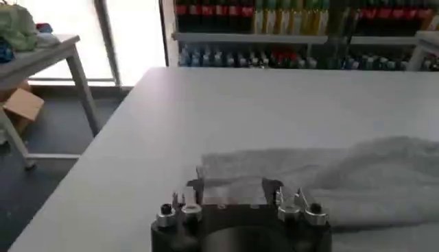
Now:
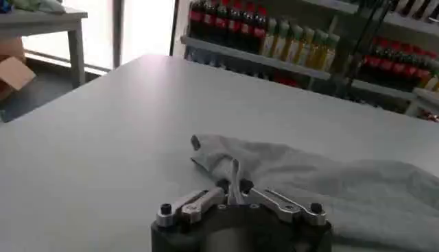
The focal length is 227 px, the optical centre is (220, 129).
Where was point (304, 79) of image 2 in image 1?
[302, 47]
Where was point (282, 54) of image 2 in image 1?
[275, 27]
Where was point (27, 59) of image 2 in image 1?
[32, 87]
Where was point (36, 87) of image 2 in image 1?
[48, 113]
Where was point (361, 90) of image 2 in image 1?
[362, 45]
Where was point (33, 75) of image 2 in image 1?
[42, 101]
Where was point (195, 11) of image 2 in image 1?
[180, 5]
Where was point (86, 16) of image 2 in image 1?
[78, 39]
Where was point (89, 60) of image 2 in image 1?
[88, 74]
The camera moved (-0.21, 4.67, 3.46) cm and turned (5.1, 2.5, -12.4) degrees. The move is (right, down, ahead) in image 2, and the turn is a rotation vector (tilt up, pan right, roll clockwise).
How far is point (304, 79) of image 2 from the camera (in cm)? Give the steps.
Same point in image 1: (302, 47)
Lens distortion: small
Corrected for the turn = (302, 47) rotated by (-5.1, -2.5, 12.4) degrees = (302, 88)
Shift in y = 88 - 79 = 9 px, too small to triangulate
Depth by eye ≈ 152.7 cm
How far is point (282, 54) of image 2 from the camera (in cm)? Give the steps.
Same point in image 1: (275, 27)
Lens distortion: small
Corrected for the turn = (275, 27) rotated by (-5.1, -2.5, 12.4) degrees = (281, 64)
Shift in y = 64 - 54 = 10 px
Pixels from centre = 64 - 129 = -65 px
Depth = (focal length * move down - pixels from centre * move ahead) / shift = (227 * 4.67 - (-65) * 3.46) / 10 = (1060.09 - (-224.9)) / 10 = 1284.99 / 10 = 128.5 cm
